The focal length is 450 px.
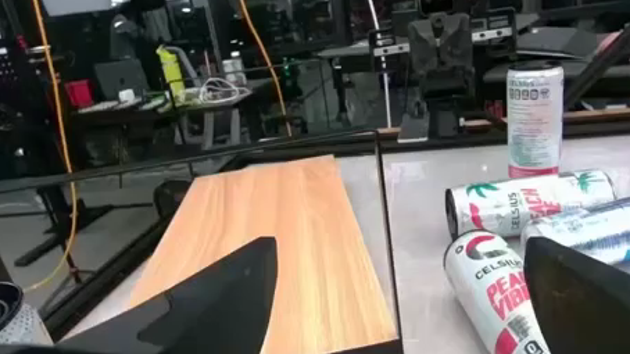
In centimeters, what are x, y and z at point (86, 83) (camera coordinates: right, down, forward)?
(-126.8, -52.1, 262.0)

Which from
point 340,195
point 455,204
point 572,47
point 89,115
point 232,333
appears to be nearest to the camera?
point 232,333

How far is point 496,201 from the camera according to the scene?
0.418 m

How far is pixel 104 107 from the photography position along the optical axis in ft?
7.366

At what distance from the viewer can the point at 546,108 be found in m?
0.448

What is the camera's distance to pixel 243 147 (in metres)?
0.853

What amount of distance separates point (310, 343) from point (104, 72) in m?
2.623

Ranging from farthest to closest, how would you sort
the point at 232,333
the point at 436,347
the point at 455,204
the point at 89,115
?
the point at 89,115
the point at 455,204
the point at 436,347
the point at 232,333

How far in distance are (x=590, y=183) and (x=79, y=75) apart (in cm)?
295.0

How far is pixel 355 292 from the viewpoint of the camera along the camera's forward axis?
0.326 m

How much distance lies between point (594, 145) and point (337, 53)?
698mm

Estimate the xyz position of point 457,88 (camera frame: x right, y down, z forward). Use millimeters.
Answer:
(227, -142, 697)

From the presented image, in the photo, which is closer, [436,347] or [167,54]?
[436,347]

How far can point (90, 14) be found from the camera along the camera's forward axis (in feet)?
10.161

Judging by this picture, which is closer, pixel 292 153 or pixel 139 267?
pixel 139 267

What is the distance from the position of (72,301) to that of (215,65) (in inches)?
83.56

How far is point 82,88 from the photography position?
257.0 centimetres

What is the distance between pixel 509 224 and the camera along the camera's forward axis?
416mm

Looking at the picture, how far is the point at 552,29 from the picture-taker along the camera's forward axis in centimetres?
127.0

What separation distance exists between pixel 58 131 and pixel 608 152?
8.098 feet

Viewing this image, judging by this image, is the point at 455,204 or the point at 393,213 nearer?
the point at 455,204

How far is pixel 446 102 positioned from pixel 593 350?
0.683m

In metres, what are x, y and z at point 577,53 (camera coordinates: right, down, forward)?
(0.595, -0.280, 0.958)
